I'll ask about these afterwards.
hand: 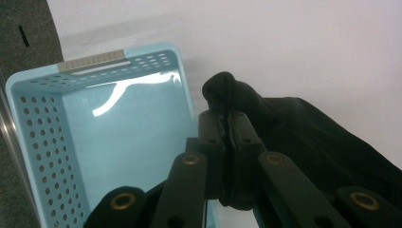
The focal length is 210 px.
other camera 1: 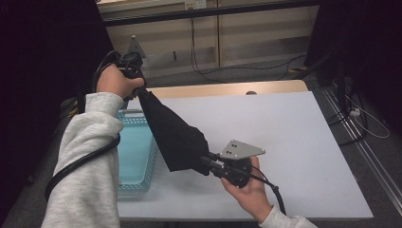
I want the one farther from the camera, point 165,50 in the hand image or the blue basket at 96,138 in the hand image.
The blue basket at 96,138 in the hand image is farther.

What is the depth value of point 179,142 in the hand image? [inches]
Roughly 13.0 inches from the viewpoint.

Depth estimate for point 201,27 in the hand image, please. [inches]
Close to 12.8 inches.

